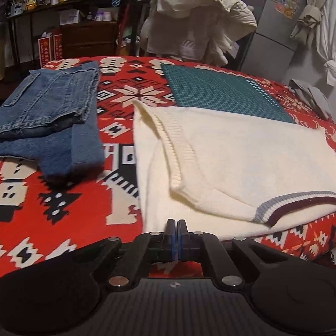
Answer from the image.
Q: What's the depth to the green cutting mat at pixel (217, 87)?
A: 40.8 centimeters.
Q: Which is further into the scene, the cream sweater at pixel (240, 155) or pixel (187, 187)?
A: The cream sweater at pixel (240, 155).
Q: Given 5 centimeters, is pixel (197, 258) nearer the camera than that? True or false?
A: False.
